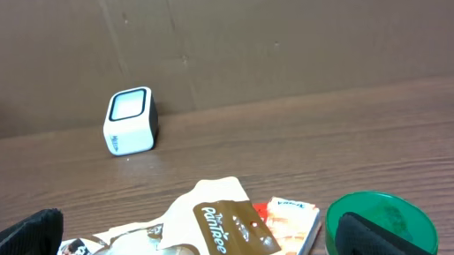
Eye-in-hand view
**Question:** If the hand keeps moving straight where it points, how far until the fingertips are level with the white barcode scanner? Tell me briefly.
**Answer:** About 15.7 in, forward only.

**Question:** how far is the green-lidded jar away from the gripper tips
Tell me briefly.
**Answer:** Estimated at 6.6 in.

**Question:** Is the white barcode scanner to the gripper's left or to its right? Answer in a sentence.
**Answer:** For the white barcode scanner, it's left.

